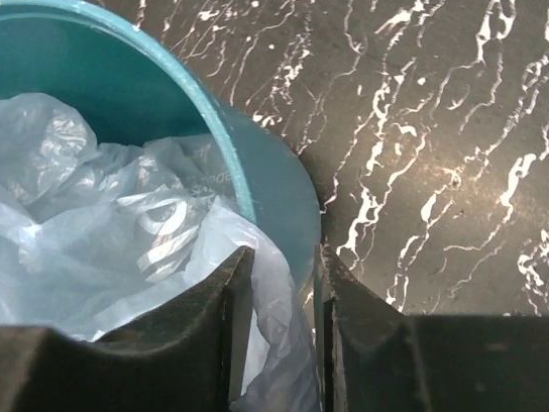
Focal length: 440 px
the point at (357, 49) camera range (metres) = 0.425
the point at (391, 26) depth value (metres) = 0.415
est. distance the point at (242, 40) to the point at (391, 26) (metres) = 0.152
